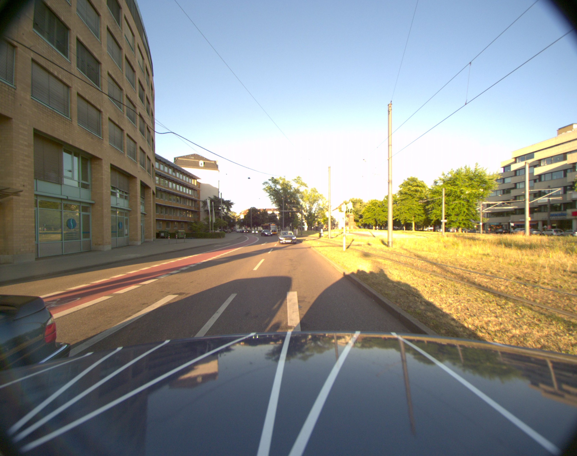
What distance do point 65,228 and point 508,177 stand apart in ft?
359

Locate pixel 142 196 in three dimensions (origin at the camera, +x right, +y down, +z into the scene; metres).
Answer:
(-17.28, -3.91, 23.75)

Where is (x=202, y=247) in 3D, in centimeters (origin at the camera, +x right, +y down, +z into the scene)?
(-917, 184, 2145)

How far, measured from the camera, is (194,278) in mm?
7333

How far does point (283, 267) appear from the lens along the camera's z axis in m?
9.04

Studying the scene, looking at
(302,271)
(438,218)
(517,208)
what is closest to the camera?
(302,271)

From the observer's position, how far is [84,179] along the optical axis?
48.9 ft

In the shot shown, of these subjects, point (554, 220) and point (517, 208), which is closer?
point (554, 220)

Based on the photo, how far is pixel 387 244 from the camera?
19706 mm

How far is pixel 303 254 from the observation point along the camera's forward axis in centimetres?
1330

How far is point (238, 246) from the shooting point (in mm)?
21011

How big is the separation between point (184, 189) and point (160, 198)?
1590cm

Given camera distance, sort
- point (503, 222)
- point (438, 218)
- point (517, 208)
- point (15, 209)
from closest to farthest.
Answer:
point (15, 209), point (438, 218), point (517, 208), point (503, 222)

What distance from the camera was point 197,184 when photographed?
5818 centimetres

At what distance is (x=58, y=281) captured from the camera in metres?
7.63

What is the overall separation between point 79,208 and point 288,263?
1511 centimetres

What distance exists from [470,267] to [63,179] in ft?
73.7

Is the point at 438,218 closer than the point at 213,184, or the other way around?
the point at 438,218

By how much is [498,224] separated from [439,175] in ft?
161

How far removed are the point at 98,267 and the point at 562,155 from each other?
85.7 metres

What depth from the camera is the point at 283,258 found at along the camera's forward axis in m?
11.7

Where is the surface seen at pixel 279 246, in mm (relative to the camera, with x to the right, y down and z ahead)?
(-1036, 1592, 20424)

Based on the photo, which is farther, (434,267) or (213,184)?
(213,184)
